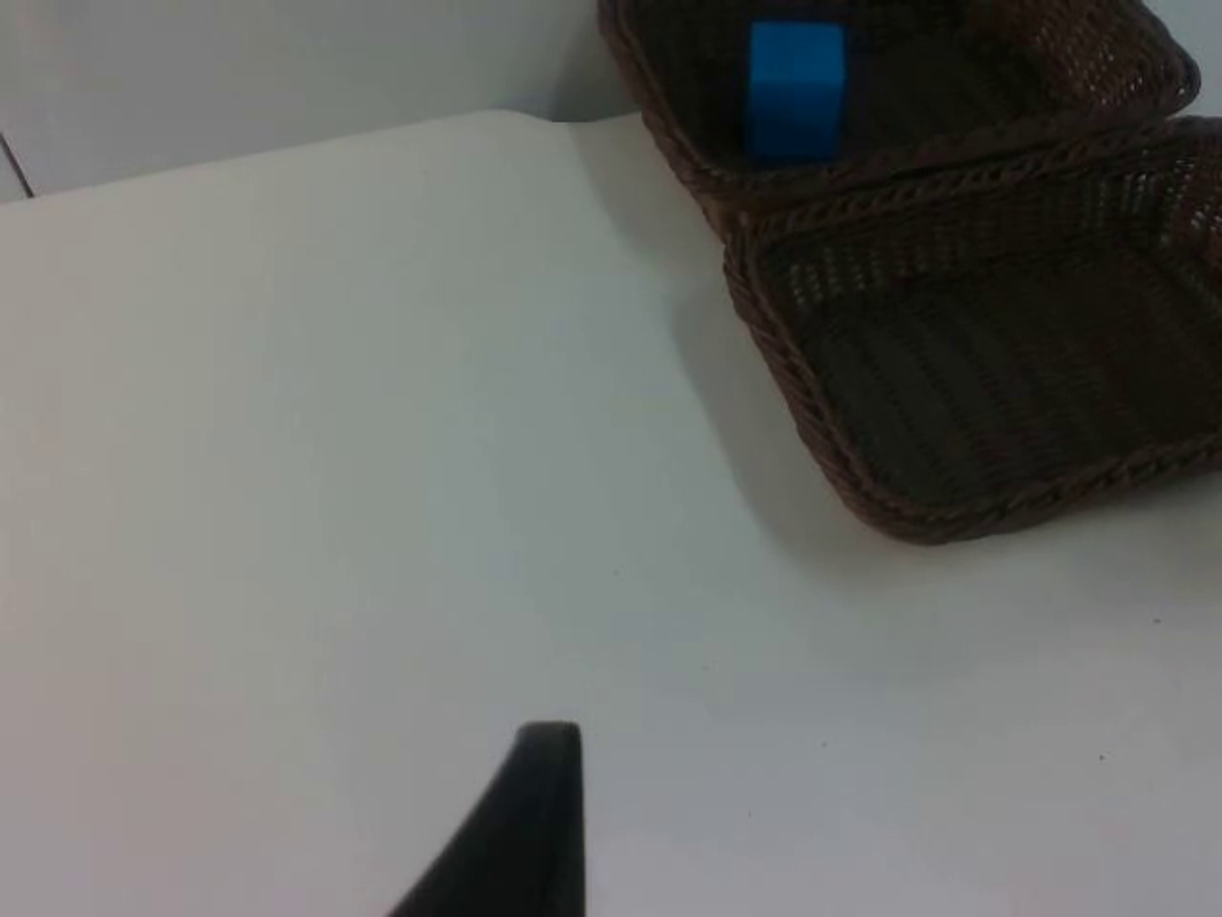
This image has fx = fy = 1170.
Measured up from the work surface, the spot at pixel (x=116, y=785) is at 0.0 cm.
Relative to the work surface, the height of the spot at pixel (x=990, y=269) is 1.7 cm.
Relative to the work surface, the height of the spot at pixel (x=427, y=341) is 0.0 cm.
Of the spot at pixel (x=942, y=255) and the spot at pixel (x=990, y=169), the spot at pixel (x=942, y=255) is lower.
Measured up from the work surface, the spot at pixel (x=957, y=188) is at 6.3 cm.
